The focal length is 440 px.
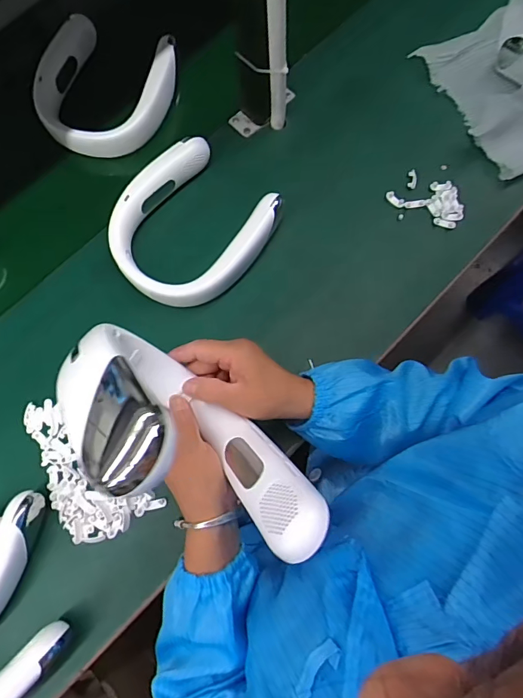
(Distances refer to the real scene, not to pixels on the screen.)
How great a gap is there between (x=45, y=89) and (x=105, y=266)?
31.1 centimetres

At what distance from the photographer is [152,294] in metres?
0.56

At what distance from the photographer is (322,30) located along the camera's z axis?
2.200ft

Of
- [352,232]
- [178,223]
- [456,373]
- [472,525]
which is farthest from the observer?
[352,232]

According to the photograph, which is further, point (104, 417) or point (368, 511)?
point (368, 511)

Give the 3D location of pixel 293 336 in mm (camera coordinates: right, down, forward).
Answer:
(44, -18, 602)

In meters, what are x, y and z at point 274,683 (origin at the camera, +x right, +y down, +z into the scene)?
(0.009, 0.222, 0.292)

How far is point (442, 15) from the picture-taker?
0.65 m

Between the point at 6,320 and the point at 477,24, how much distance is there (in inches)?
30.43

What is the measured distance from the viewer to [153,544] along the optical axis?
494mm

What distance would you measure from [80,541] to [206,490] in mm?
225

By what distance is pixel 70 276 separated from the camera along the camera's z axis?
1.877ft

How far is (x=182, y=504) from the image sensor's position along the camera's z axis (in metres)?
0.39

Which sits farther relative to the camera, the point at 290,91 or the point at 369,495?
the point at 290,91

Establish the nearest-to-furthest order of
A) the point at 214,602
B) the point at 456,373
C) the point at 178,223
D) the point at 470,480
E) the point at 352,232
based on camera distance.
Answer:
the point at 470,480 → the point at 214,602 → the point at 456,373 → the point at 178,223 → the point at 352,232

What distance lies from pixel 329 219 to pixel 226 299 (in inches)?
9.85

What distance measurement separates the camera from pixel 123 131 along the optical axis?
62.6 cm

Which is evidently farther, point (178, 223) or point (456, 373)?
point (178, 223)

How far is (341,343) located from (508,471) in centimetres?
30.8

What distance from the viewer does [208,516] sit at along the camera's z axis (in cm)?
37.5

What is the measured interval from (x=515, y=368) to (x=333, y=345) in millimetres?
622

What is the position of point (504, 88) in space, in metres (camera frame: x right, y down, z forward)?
(0.308, -0.330, 0.558)

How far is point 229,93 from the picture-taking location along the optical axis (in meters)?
0.62
